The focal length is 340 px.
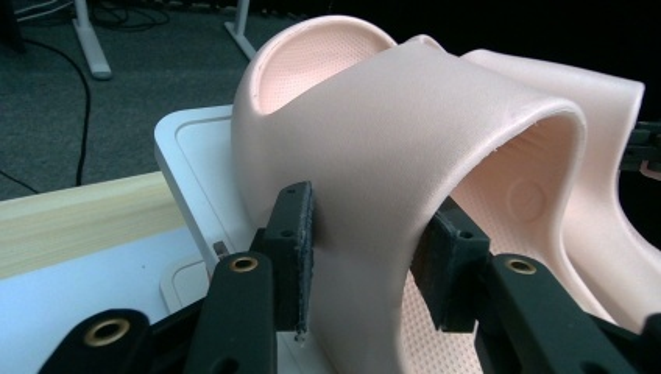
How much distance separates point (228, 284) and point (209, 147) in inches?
4.96

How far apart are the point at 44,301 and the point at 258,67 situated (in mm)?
243

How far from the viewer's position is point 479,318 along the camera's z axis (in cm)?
7.2

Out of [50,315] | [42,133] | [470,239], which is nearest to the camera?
[470,239]

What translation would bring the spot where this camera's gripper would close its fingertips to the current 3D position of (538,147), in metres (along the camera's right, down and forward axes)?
(0.074, -0.024, 0.022)

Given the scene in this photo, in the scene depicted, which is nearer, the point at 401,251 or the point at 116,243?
the point at 401,251

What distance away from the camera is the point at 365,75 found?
0.413ft

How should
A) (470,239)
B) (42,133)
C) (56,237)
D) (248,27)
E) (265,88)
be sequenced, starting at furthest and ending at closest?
1. (248,27)
2. (42,133)
3. (56,237)
4. (265,88)
5. (470,239)

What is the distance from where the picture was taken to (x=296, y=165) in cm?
12.0

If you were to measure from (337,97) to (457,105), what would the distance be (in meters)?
0.045

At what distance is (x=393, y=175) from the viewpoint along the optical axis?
8.9 centimetres

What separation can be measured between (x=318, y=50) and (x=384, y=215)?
124mm

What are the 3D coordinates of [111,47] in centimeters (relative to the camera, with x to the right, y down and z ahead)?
(-99.7, -63.7, 152.7)

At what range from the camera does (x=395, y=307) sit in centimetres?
8.8

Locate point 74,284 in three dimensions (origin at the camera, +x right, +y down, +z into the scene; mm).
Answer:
(-201, 76, 263)

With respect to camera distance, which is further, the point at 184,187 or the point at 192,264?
the point at 192,264

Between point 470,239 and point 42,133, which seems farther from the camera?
point 42,133

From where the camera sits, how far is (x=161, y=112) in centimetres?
136.6

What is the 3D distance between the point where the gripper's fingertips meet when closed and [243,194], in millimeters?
63

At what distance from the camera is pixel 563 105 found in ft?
0.301

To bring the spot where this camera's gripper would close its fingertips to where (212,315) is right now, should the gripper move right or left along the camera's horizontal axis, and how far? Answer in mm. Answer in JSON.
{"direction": "left", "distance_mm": 29}

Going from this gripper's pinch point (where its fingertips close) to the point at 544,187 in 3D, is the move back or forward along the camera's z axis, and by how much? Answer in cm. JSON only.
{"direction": "forward", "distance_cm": 3.3}

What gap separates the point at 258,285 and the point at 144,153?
4.351 ft

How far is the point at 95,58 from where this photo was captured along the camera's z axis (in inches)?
54.52

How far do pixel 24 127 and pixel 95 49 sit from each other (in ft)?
1.614

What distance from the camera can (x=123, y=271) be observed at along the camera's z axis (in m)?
0.282

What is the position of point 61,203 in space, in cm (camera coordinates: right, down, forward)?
(-25.8, 1.5, 32.2)
